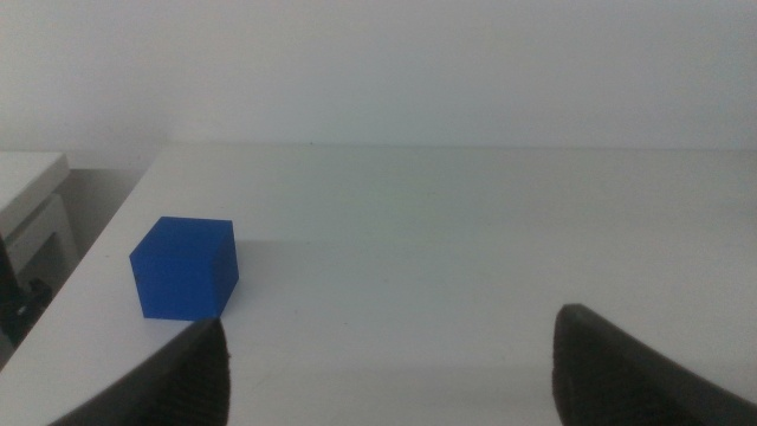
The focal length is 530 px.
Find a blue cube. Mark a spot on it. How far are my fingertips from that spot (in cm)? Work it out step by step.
Where the fingertips would meet: pixel (401, 344), depth ≈ 11.9 cm
Blue cube: pixel (182, 258), depth ≈ 34.0 cm
Ahead = object depth − fingertip depth = 34.0 − 11.9 = 22.1 cm
Right of the fingertips ≈ -13.2 cm
Down from the fingertips ≈ -0.1 cm
Total distance = √(ahead² + right² + down²) = √(22.1² + (-13.2)² + (-0.1)²) = 25.7 cm
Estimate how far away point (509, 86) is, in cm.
60.1
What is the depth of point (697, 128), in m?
0.63
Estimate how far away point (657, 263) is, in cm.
43.3
